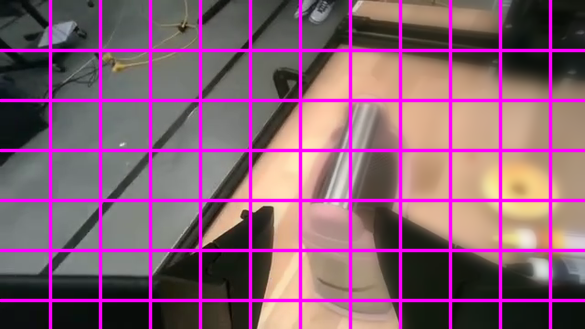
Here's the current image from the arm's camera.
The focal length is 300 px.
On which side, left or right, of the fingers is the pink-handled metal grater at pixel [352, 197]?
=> Right
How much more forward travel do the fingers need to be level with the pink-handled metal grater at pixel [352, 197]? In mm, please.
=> 75 mm
